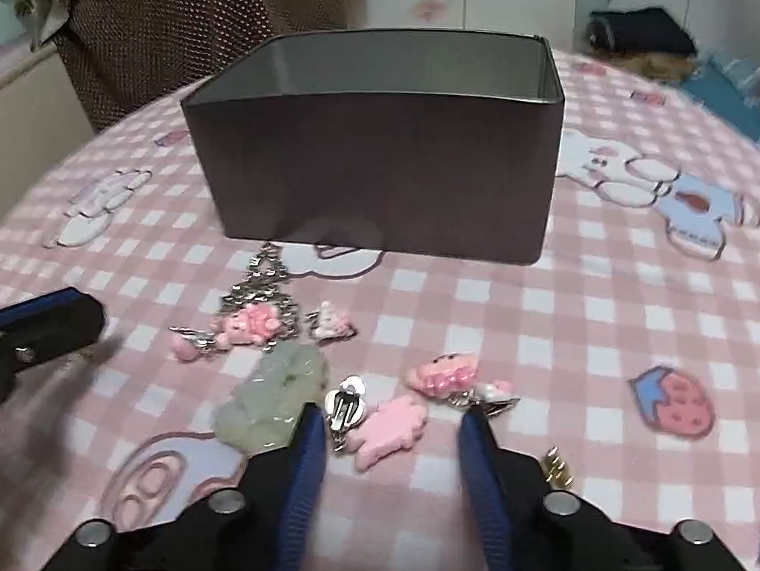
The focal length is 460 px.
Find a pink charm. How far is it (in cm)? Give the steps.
Pixel: (394, 424)
Endpoints: (350, 449), (427, 409)
Size in pixels = √((427 − 350)² + (449 − 409)²) = 87 px
Real size ≈ 2.5 cm
Depth = focal length × real size / size in pixels = 460 × 2.5 / 87 = 13.2 cm
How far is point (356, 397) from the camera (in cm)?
13.6
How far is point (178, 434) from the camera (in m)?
0.132
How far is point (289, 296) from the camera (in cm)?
17.2
